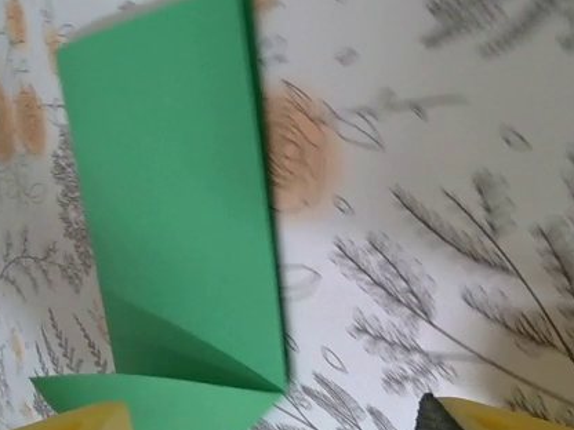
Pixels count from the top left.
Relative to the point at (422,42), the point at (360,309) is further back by two centimetres.
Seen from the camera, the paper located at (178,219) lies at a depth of fifteen centimetres.
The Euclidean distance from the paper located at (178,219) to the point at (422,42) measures eight centimetres.
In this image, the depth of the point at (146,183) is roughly sixteen centimetres.
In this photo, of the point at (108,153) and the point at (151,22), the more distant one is the point at (108,153).
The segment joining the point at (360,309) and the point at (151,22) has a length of nine centimetres.
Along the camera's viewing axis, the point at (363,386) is twelve centimetres out.
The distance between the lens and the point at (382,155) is ten centimetres.
